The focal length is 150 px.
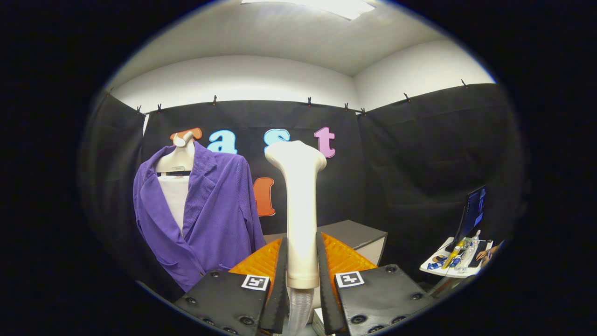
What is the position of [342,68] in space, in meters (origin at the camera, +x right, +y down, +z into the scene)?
(0.729, -2.243, 2.096)

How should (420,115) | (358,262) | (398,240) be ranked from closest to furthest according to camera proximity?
(358,262) → (420,115) → (398,240)

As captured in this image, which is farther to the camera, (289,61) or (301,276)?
(289,61)

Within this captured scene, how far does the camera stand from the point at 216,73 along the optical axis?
138.6 cm

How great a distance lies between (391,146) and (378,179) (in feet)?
1.233

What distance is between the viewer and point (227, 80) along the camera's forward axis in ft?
4.800

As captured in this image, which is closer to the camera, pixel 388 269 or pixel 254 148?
pixel 388 269

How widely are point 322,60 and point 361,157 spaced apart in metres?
2.162

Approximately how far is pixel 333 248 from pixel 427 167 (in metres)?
1.235

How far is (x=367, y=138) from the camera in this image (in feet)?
4.674

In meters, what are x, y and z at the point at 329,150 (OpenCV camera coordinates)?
(0.226, -0.228, 1.286)

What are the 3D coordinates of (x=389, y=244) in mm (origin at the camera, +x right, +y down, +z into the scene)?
(828, 766, 1134)

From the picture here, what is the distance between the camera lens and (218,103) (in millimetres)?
1006

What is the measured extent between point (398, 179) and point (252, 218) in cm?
122.3

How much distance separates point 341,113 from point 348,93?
129.7cm

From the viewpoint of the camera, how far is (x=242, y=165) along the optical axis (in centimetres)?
42.6

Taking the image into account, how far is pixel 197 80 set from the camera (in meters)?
1.280

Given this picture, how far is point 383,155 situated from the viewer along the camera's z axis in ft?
4.195

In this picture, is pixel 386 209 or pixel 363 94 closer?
pixel 386 209

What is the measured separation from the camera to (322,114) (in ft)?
4.299

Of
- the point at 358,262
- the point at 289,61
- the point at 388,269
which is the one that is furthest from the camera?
the point at 289,61

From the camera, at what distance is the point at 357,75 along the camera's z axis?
215.0 cm

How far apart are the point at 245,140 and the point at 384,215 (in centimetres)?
140.4
